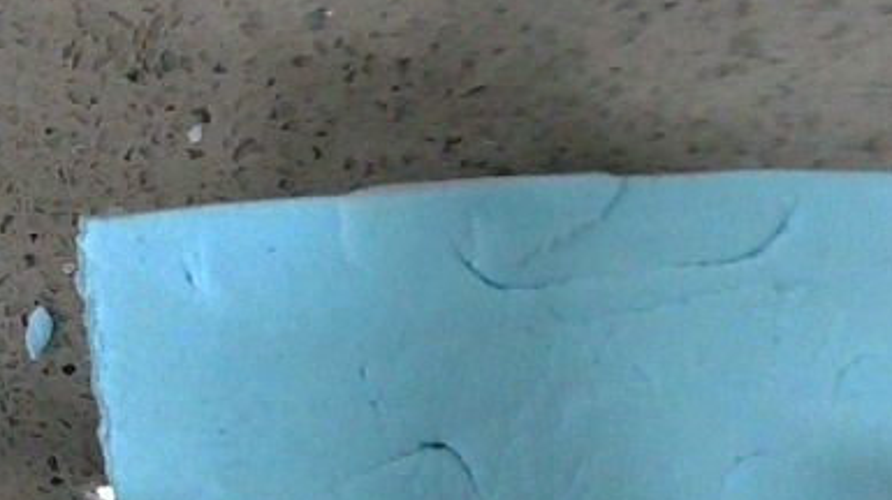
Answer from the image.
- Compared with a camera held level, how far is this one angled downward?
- 84 degrees
